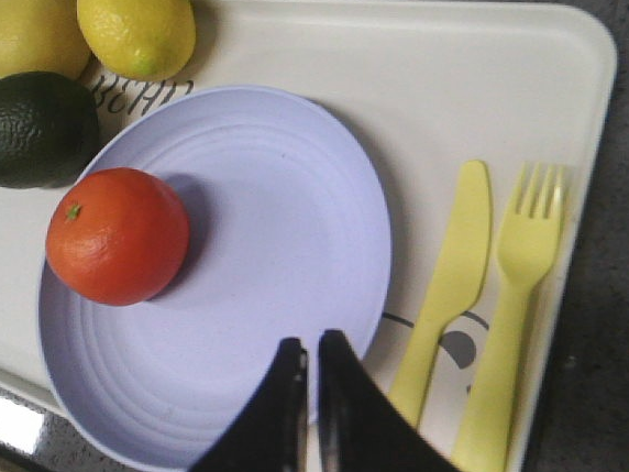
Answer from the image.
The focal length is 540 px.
How far away from the viewer does the spot at (319, 353) sit?
[1] 10.6cm
[2] 6.4cm
[3] 17.5cm
-> [1]
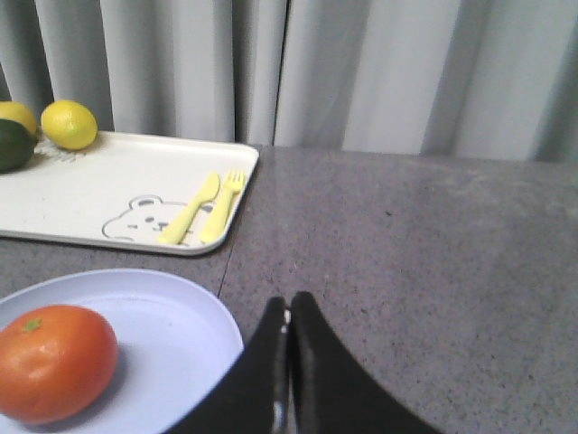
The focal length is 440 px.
How far away from the viewer does the spot at (389, 248) sit?
[1] 25.4cm
[2] 46.9cm
[3] 86.3cm
-> [2]
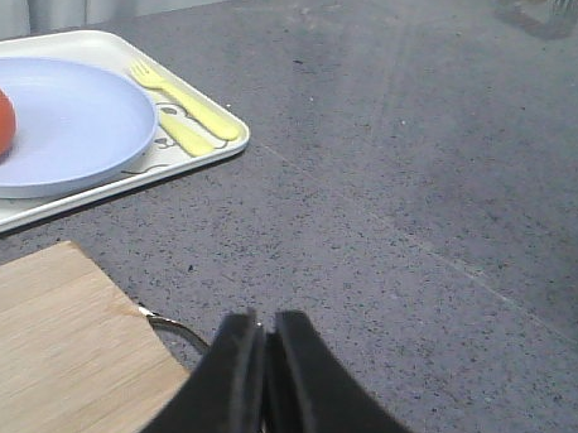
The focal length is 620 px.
How far away from the viewer does the spot at (529, 350) sit?
[1] 40.1cm
[2] 8.4cm
[3] 18.4cm
[4] 3.9cm
-> [1]
